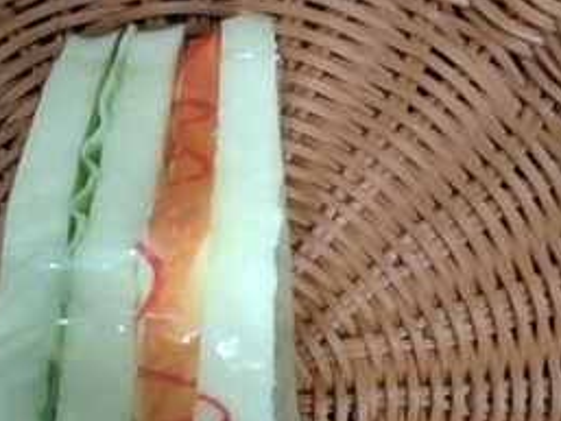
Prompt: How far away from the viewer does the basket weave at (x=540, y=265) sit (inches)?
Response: 8.2 inches

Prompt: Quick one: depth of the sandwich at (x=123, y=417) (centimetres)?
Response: 12.5 centimetres

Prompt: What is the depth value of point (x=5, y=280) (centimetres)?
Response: 14.5 centimetres

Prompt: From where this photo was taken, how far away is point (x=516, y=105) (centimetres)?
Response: 20.4 centimetres

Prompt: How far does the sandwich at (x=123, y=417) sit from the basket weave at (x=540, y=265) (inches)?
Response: 4.7 inches

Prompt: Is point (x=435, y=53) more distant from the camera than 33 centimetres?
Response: no

